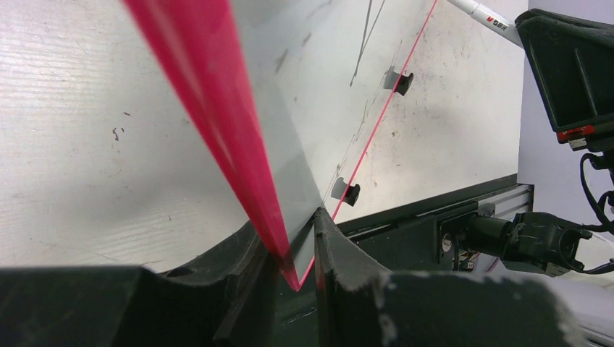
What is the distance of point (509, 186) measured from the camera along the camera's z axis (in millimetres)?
652

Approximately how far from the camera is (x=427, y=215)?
0.47 meters

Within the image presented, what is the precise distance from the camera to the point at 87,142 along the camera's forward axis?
0.21 meters

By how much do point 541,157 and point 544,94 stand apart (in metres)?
0.59

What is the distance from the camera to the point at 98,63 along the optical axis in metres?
0.21

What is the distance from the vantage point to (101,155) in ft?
0.70

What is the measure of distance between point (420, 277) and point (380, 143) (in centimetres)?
36.6

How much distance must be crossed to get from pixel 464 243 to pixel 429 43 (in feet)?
1.07

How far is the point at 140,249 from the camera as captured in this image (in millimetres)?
233

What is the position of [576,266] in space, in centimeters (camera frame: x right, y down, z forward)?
(35.7, 11.7, 40.7)

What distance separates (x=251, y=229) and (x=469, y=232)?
0.51 meters

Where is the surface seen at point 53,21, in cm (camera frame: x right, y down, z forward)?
(-15.4, -9.6, 19.0)

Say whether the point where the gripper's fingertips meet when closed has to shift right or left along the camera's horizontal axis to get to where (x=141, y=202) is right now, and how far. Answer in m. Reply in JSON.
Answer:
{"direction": "left", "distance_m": 0.116}

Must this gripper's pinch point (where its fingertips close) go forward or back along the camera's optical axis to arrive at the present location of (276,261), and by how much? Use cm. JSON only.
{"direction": "back", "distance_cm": 4.4}

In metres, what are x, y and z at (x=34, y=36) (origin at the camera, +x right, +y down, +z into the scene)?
(-0.162, -0.085, 0.186)

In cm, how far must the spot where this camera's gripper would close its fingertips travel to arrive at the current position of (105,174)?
15.0

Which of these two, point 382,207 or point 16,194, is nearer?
point 16,194

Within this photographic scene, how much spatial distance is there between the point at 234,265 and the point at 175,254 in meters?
0.20

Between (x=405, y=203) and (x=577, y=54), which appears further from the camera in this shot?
(x=405, y=203)

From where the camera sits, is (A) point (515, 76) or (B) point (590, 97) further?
(A) point (515, 76)

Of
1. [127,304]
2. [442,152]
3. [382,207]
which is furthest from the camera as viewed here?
[442,152]

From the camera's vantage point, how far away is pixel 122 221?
0.735ft

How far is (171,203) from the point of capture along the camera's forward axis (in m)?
0.24

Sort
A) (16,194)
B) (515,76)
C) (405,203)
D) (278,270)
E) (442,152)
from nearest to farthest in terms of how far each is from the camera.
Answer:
(278,270)
(16,194)
(405,203)
(442,152)
(515,76)

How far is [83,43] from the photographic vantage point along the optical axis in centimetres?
20.0

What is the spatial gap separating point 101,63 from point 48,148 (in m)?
0.07

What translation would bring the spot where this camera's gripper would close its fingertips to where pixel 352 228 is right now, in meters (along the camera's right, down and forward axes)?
(0.062, 0.045, 0.226)
